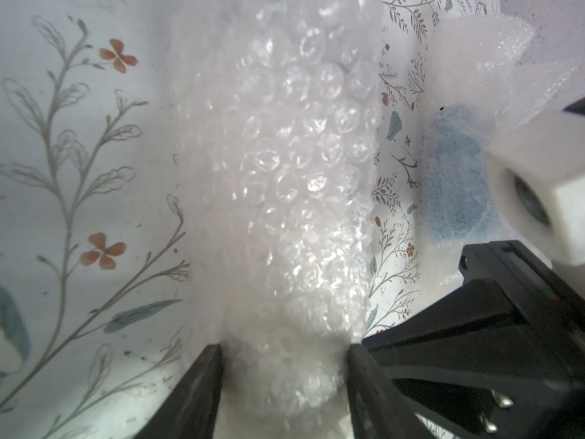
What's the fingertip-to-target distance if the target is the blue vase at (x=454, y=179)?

~8.6 inches

